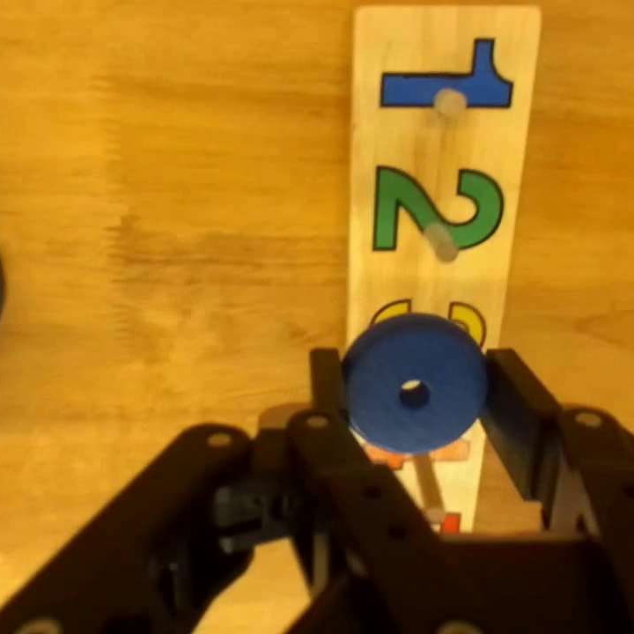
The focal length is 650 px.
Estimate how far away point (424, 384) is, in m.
0.159
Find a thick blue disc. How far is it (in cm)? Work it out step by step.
Location: (387, 361)
Edges: (413, 311), (418, 454)
Size in pixels = sqrt((418 - 413)^2 + (454 - 311)^2) = 143 px
Physical size ≈ 3.6 cm
Depth = focal length * physical size / size in pixels = 650 * 3.6 / 143 = 16.4 cm
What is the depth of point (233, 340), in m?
0.240
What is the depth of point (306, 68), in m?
0.202
